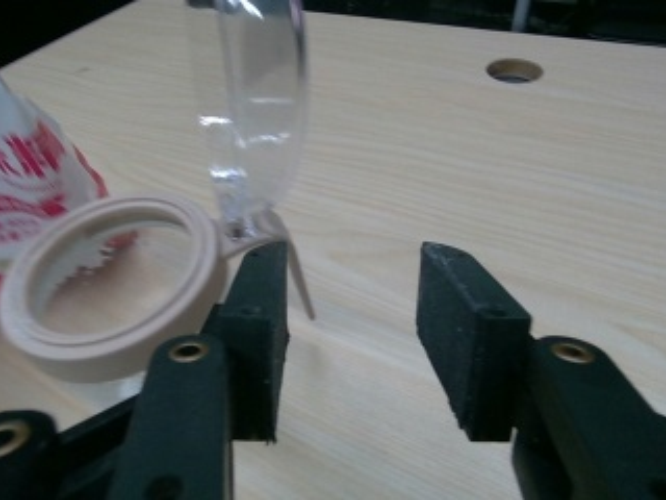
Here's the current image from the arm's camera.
Input: How far away from the viewer does the spot at column 17, row 338 sit?
Output: 14.0 cm
Input: Can you tell how far the spot at column 448, row 255 is from the camera?
Output: 9.7 cm
Input: Tell me which of the spot at column 180, row 340 and the spot at column 396, row 226 is more distant from the lens.
Output: the spot at column 396, row 226
Input: Let me know the depth of the spot at column 652, row 296.
Output: 24.5 cm
Input: Check: the spot at column 207, row 351 nearer than 10 cm to camera?
Output: yep
Input: Guess how far the spot at column 515, row 205 is from the lens.
Output: 29.9 cm
Input: The spot at column 396, row 226 is how far from the spot at column 180, row 340?
Output: 23.2 cm
